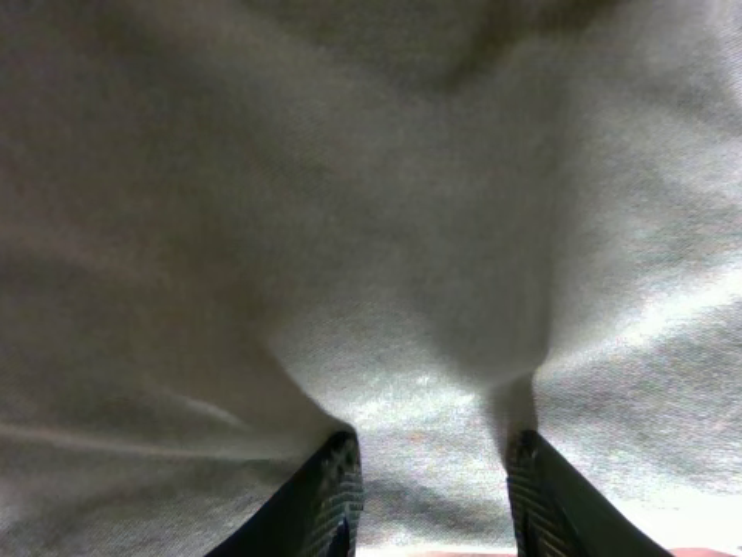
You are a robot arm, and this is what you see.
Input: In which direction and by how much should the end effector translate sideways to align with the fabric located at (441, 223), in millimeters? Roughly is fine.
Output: 2mm to the right.
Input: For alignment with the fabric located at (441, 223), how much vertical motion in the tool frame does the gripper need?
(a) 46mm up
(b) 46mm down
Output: (a)
